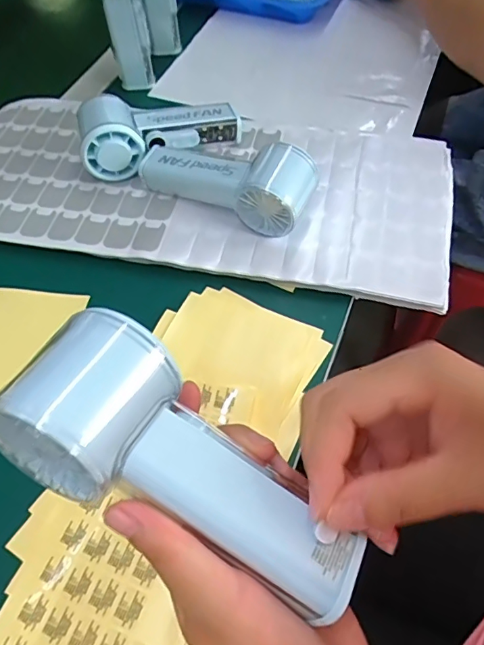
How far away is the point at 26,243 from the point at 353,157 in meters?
0.316

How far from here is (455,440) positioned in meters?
0.188

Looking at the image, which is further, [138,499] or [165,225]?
[165,225]

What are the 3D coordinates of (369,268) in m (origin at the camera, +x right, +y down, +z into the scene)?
(0.104, -0.044, 0.403)

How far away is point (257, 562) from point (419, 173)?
398mm

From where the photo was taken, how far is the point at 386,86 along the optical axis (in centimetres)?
56.5

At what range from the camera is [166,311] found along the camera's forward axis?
1.319ft

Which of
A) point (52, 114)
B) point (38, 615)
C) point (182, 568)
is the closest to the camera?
point (182, 568)

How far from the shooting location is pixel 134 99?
1.932 feet

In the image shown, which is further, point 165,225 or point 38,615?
point 165,225

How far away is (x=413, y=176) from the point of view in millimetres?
466

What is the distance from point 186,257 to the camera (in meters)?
0.421

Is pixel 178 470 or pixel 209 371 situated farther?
pixel 209 371

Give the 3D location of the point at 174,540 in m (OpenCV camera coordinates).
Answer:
(-0.024, 0.079, 0.180)

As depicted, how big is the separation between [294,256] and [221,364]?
0.115 metres

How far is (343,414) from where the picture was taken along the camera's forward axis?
0.193 metres

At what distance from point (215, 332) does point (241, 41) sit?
1.397ft

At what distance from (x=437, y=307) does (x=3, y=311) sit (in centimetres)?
35.4

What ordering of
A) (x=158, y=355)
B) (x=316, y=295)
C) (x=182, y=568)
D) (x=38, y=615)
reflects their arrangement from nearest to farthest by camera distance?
1. (x=182, y=568)
2. (x=158, y=355)
3. (x=38, y=615)
4. (x=316, y=295)

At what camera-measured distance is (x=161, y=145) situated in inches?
18.30

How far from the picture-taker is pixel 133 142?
0.453 m

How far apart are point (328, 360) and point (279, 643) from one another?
8.89 inches

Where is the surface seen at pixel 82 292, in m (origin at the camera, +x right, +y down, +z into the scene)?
(-0.136, -0.026, 0.423)
